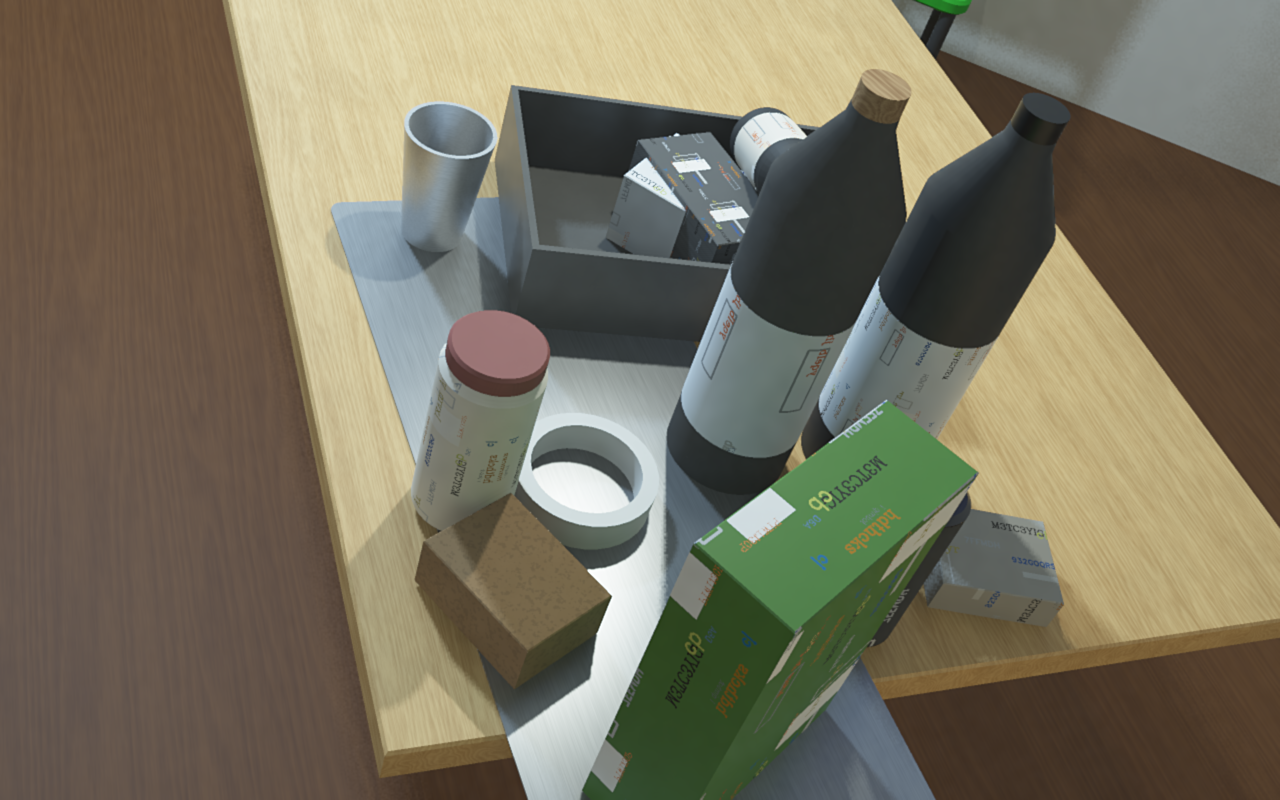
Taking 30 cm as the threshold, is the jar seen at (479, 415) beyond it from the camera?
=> Yes.
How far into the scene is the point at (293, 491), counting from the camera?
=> It's roughly 198.7 cm from the lens.
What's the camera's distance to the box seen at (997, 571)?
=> Somewhere near 94.3 cm.
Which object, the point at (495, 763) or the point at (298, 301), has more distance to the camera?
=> The point at (495, 763), by depth.
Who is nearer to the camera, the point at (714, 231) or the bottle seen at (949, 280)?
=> The bottle seen at (949, 280), it seems.
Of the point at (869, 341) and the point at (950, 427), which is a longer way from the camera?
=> The more distant is the point at (950, 427).
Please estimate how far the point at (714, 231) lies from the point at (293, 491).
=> Somewhere around 111.8 cm.
